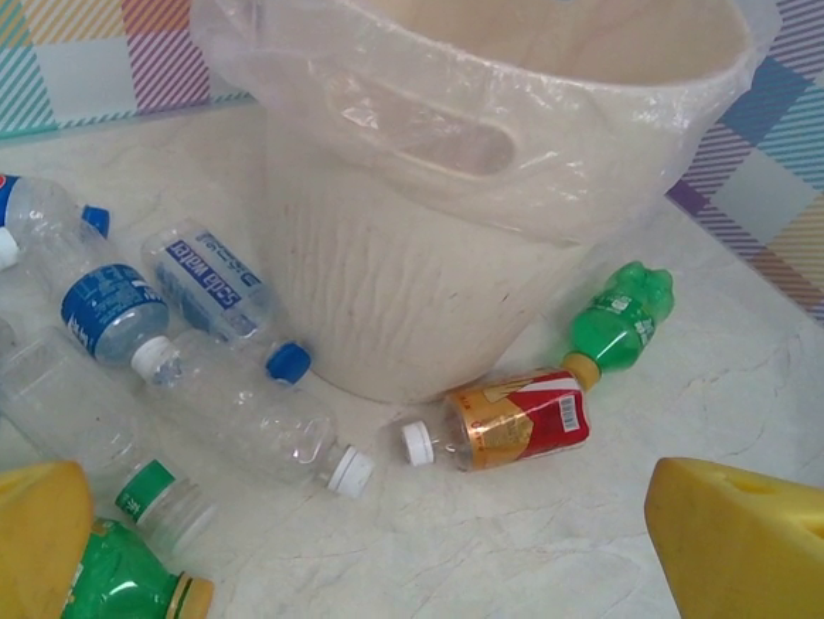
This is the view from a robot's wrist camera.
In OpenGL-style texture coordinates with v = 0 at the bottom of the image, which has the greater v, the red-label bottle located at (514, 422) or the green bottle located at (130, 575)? The red-label bottle
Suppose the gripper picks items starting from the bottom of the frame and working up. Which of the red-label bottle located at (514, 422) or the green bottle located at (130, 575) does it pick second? The red-label bottle
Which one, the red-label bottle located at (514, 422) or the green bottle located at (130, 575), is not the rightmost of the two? The green bottle
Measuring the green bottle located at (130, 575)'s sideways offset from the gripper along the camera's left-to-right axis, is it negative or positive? Negative
